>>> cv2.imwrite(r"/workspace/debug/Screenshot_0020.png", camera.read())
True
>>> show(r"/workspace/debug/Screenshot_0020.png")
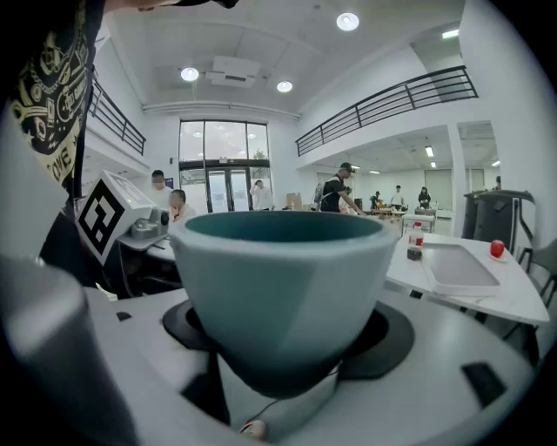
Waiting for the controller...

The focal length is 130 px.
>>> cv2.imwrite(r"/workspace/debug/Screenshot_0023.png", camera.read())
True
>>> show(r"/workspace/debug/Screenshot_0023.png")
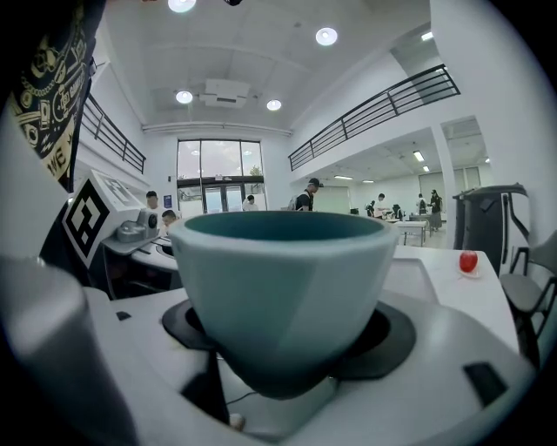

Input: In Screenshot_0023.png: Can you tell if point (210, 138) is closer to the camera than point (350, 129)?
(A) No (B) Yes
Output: A
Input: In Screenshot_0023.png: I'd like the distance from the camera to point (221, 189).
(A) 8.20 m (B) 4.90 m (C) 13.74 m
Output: B
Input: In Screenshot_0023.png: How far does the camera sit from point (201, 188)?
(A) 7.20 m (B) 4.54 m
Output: B
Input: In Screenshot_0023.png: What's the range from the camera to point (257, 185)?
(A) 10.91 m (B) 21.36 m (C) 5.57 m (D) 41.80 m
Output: C
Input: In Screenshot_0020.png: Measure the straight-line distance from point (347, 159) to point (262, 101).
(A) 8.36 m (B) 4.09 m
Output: B
